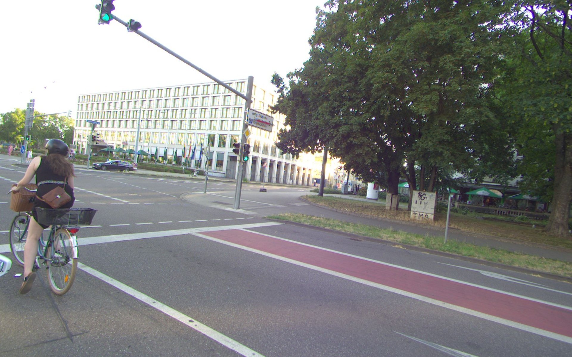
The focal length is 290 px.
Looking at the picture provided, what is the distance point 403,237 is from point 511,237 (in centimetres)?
652

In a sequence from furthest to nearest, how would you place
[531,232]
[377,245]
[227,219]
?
[531,232]
[227,219]
[377,245]

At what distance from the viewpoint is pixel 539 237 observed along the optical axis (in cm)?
1358

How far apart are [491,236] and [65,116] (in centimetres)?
3793

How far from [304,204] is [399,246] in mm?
10812

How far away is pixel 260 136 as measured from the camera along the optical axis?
7458cm

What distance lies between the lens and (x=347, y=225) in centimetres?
1266

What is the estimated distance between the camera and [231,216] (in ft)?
39.5

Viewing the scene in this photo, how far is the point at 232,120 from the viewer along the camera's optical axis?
70027 mm

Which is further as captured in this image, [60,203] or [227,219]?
[227,219]

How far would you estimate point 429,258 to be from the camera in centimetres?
840

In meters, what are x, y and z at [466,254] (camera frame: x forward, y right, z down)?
(8.91, 5.42, 2.00)

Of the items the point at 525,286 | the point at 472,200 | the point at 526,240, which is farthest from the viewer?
the point at 472,200

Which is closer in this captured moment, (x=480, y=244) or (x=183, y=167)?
(x=480, y=244)

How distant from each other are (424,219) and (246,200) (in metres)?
10.4

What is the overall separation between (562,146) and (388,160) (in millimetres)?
8447

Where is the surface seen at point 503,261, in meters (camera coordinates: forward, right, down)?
(8.51, 6.27, 2.10)

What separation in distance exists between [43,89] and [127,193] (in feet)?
35.8

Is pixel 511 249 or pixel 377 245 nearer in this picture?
pixel 377 245

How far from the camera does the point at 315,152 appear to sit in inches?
723

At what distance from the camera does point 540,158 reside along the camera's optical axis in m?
15.4

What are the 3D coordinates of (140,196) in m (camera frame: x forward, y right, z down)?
(15.02, -7.51, 0.49)

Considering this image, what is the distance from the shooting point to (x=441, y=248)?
30.7ft
